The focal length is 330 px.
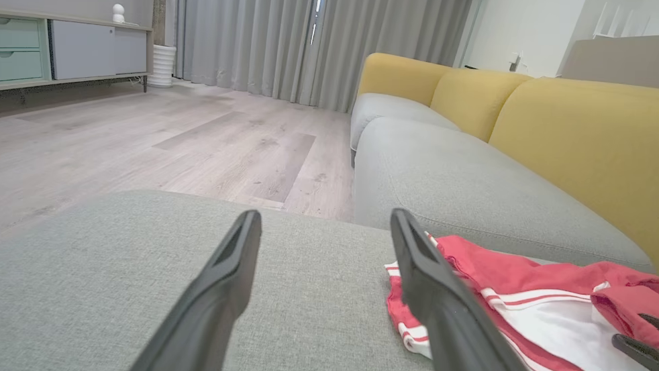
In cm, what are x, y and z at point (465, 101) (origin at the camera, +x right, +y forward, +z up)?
(80.5, 196.6, 49.9)

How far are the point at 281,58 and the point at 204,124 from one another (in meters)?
1.728

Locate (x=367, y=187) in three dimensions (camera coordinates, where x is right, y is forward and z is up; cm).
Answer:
(10.4, 91.1, -0.5)

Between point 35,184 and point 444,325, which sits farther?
point 35,184

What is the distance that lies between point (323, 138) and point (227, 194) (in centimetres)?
124.8

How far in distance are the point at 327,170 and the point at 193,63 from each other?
8.694 ft

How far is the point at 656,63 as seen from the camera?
1121 mm

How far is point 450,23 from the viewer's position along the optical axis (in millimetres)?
3322

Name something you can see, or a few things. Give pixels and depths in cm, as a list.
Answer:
- yellow-backed sofa (598,139): 92.2 cm
- garment (538,313): 28.3 cm

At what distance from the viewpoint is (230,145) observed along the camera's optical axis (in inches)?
71.87

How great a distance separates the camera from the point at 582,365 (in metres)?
0.233

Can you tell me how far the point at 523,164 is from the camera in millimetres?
1252

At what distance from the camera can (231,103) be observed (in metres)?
2.918

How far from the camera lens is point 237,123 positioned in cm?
231.2

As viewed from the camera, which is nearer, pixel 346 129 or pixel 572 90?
pixel 572 90

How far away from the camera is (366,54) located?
344.7cm

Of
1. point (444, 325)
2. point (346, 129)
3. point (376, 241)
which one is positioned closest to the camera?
point (444, 325)

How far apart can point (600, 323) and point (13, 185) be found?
1.467 metres
